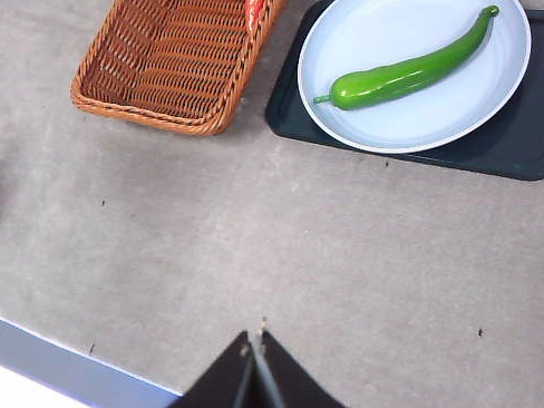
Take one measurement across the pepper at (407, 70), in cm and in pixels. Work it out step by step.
Real size ≈ 14.2 cm
Edges: (335, 105), (487, 32)
Size in the image = √((487 − 335)² + (105 − 32)²) = 169 px
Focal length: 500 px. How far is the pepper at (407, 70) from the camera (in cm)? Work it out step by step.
Depth = focal length × real size ÷ size in the image = 500 × 14.2 ÷ 169 = 42.0 cm
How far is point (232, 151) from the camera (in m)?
0.51
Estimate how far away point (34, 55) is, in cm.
65.6
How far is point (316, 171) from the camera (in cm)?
47.3
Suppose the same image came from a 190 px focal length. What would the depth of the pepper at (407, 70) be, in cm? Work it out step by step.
Depth = focal length × real size ÷ size in the image = 190 × 14.2 ÷ 169 = 16.0 cm
